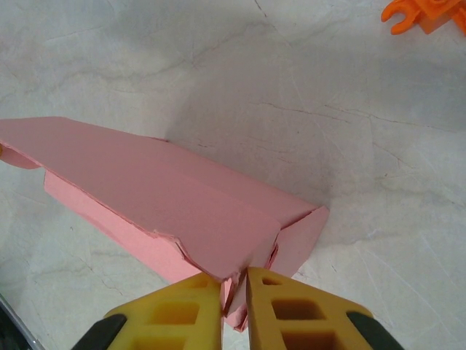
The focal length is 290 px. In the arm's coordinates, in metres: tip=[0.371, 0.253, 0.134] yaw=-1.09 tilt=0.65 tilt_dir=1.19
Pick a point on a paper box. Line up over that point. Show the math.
Paper box: at (186, 214)
Spot straight below the gripper: (234, 283)
Gap right in the image ≈ -0.017 m
Gap up in the image ≈ 0.022 m
Image right, in the arm's axes = (cos(yaw), sin(yaw)) = (cos(-1.09), sin(-1.09)) = (0.462, -0.887)
Image up, in the arm's axes = (-sin(yaw), cos(yaw)) = (0.887, 0.462)
Move = gap right × image right + gap up × image up = -0.017 × (0.462, -0.887) + 0.022 × (0.887, 0.462) = (0.012, 0.025) m
Goal = tip + move = (0.371, 0.253) + (0.012, 0.025) = (0.383, 0.278) m
Length of the move = √(0.012² + 0.025²) = 0.028 m
Lined up before the move (within 0.02 m)? 0.028 ≥ 0.02, so no
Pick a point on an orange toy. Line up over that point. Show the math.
Orange toy: at (431, 14)
Spot straight below the gripper: (234, 283)
Gap right in the image ≈ 0.070 m
Gap up in the image ≈ 0.118 m
Image right, in the arm's axes = (cos(yaw), sin(yaw)) = (cos(-1.09), sin(-1.09)) = (0.462, -0.887)
Image up, in the arm's axes = (-sin(yaw), cos(yaw)) = (0.887, 0.462)
Move = gap right × image right + gap up × image up = 0.070 × (0.462, -0.887) + 0.118 × (0.887, 0.462) = (0.137, -0.008) m
Goal = tip + move = (0.371, 0.253) + (0.137, -0.008) = (0.508, 0.245) m
Length of the move = √(0.137² + (-0.008)²) = 0.137 m
Lined up before the move (within 0.02 m)? 0.137 ≥ 0.02, so no
